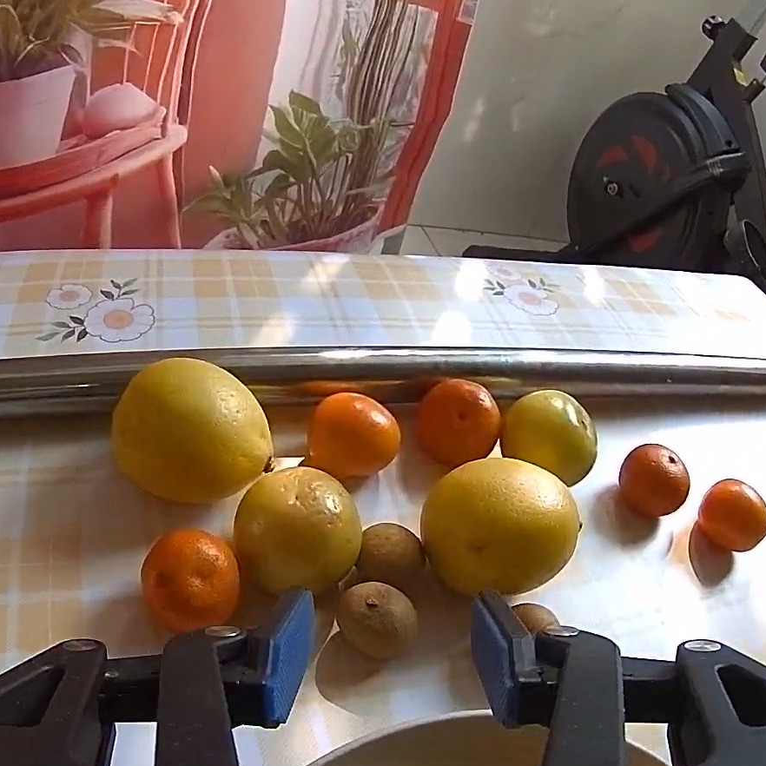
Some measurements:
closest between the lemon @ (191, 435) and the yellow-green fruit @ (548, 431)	lemon
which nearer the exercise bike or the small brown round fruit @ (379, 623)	small brown round fruit
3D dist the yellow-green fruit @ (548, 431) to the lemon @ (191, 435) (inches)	6
